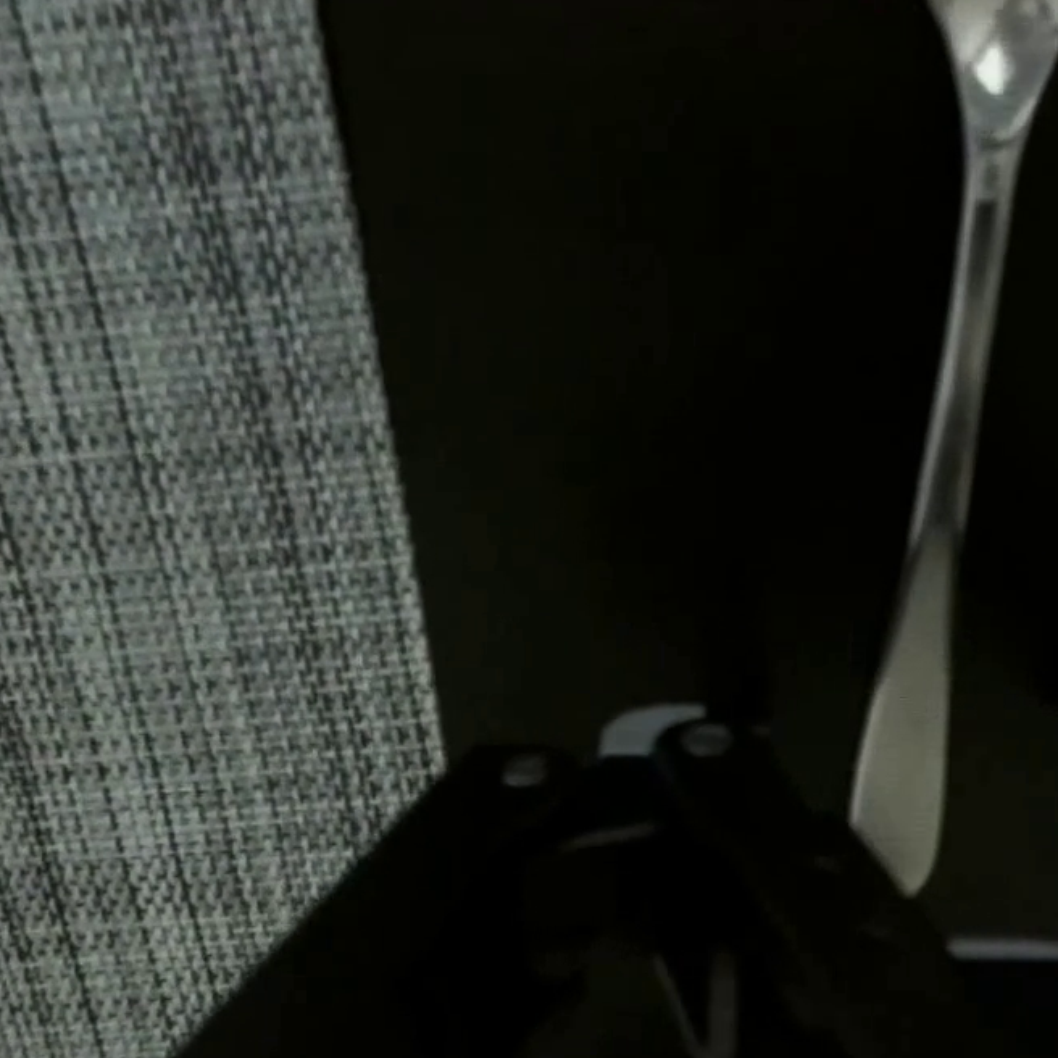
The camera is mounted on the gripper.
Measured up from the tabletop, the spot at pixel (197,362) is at 0.0 cm.
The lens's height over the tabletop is 16.3 cm.
